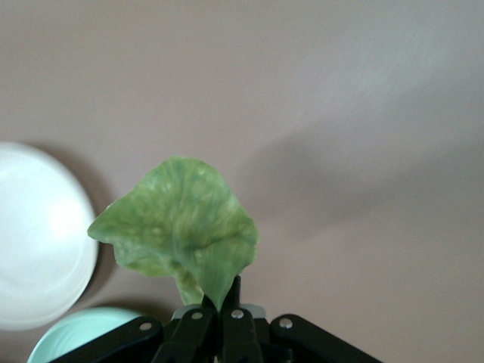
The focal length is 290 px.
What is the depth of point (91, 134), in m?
0.314
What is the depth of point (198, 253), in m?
0.133
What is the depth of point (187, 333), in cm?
10.4
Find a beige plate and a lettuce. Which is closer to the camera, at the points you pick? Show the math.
Beige plate: at (38, 235), depth ~ 31.9 cm
Lettuce: at (181, 227), depth ~ 13.5 cm
Comparison: 13.5 < 31.9
Closer: lettuce
